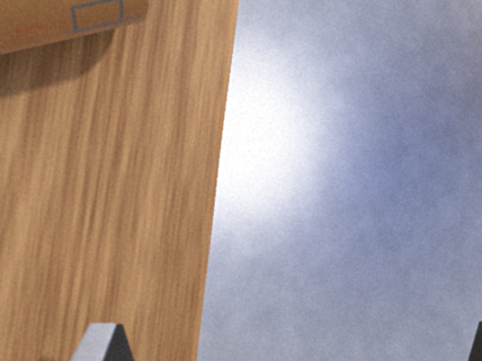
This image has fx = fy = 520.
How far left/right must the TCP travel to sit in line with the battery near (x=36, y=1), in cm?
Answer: 4.8 centimetres left
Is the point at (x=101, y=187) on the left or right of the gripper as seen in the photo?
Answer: left
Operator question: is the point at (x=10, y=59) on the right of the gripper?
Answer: no
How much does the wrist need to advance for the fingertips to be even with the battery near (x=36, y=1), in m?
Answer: about 0.026 metres
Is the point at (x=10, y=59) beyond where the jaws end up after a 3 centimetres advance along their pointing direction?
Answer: yes
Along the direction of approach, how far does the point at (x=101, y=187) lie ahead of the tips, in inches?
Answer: about 1.1 inches
